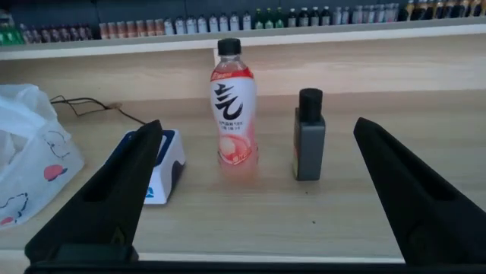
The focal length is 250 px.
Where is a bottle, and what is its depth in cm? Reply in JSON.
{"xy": [233, 87], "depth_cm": 31.0}
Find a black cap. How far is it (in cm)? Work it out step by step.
Position in the image: (230, 44)
Edge pixels: (218, 46), (240, 46)
Size in the image = 240 − 218 = 22 px
Physical size ≈ 2.7 cm
Depth = focal length × physical size / size in the image = 250 × 2.7 / 22 = 30.7 cm
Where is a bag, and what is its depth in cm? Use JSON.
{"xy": [41, 159], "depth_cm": 37.2}
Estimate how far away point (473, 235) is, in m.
0.064
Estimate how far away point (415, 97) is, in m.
0.632
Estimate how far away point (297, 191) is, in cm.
36.5
